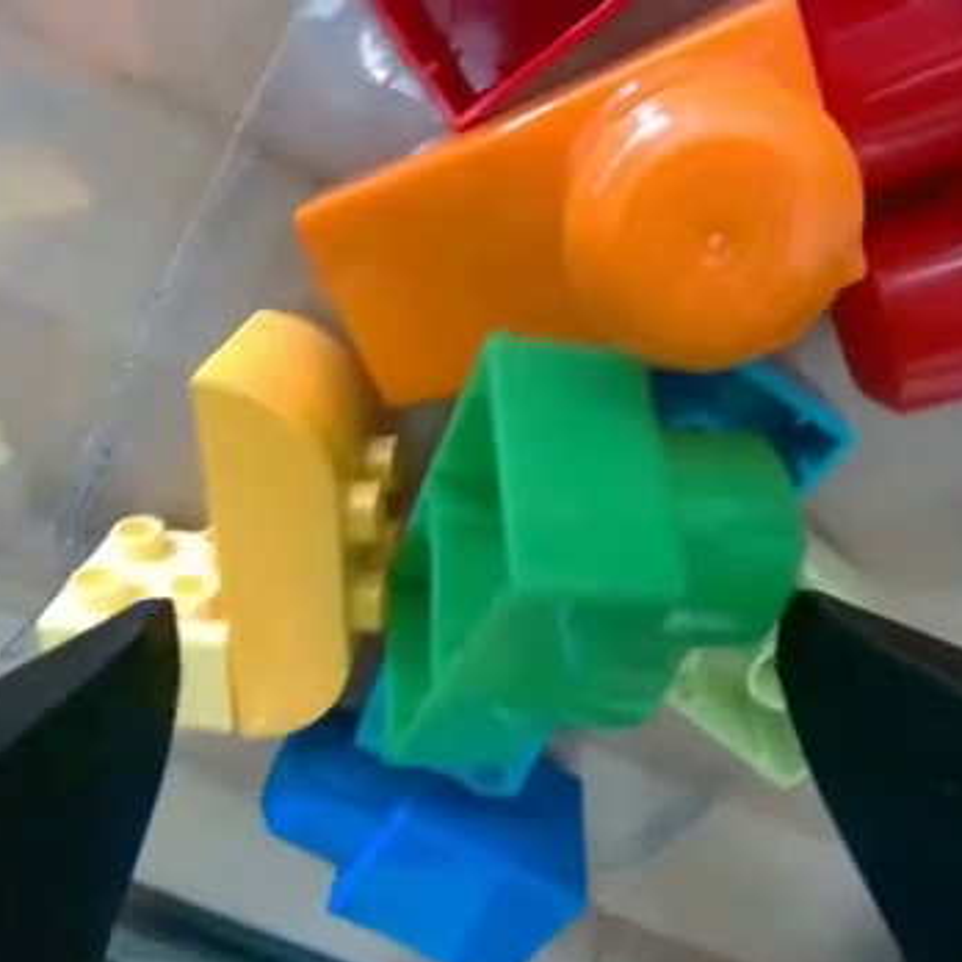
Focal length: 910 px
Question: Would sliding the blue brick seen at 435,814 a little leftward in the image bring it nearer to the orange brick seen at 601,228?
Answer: No.

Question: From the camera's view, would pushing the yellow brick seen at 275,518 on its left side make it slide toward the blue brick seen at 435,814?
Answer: Yes.

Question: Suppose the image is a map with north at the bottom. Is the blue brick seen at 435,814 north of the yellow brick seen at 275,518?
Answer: Yes.

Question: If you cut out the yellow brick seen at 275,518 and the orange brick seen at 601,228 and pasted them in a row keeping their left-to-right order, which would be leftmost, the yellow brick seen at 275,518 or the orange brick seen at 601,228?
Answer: The yellow brick.

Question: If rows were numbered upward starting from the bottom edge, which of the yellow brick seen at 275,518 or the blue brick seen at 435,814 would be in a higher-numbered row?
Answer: The yellow brick.

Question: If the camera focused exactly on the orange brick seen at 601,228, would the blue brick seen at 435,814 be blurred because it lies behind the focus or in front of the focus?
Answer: Behind the focus.

